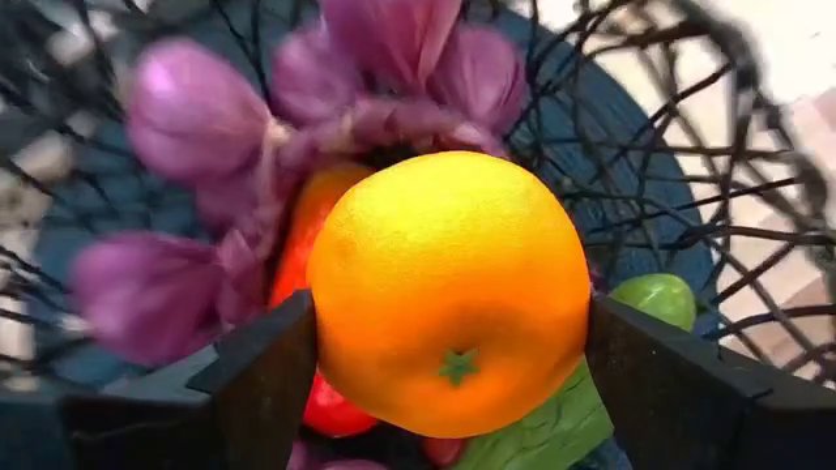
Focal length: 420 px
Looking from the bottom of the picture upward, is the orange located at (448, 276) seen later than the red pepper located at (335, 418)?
Yes

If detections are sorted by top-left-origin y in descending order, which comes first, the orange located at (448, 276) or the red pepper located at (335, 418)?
The red pepper

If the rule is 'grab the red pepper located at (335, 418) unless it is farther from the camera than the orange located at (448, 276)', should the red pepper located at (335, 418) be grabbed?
No

